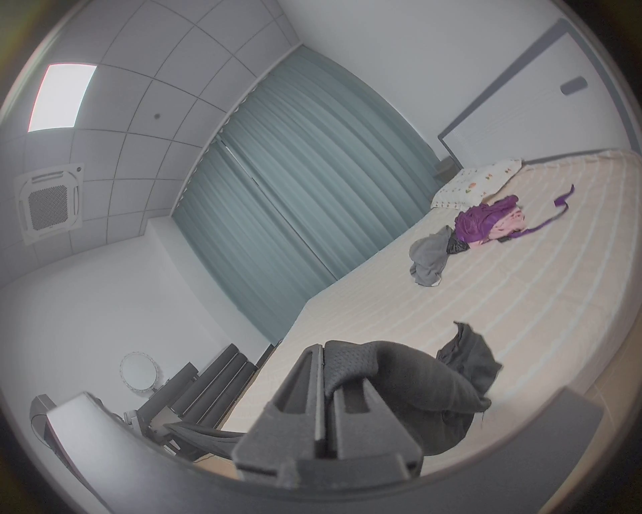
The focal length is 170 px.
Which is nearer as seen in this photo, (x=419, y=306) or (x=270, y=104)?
(x=419, y=306)

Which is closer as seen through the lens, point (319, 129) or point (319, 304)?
point (319, 304)

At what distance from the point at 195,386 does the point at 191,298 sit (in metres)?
1.231

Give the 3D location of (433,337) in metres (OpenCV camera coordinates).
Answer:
(0.301, 0.214, 0.385)

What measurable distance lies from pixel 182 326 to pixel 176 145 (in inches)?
96.60

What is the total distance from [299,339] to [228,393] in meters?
1.620

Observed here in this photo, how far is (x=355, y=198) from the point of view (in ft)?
5.604

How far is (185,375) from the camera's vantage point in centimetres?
142.5

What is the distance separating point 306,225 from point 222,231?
1.257 meters

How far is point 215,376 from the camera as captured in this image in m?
1.699

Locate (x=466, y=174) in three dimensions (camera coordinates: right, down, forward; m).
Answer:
(1.053, -0.592, 0.938)

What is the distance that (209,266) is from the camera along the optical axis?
248.8 cm

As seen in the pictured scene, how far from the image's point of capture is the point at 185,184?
2167 mm

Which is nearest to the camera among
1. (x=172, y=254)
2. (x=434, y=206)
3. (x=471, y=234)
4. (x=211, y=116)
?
(x=471, y=234)

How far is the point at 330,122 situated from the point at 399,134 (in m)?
0.724

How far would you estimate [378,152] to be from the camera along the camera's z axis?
1528 millimetres

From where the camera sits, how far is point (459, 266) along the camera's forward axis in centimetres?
52.4

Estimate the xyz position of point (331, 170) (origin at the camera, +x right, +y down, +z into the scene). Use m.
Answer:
(0.117, -0.901, 1.684)

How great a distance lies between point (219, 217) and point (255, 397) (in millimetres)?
2226

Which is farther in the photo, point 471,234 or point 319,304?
point 319,304

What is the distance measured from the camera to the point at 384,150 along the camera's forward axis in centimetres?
151.0

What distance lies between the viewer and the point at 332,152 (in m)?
1.631

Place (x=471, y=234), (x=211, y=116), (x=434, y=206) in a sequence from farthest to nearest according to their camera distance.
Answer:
(x=211, y=116)
(x=434, y=206)
(x=471, y=234)
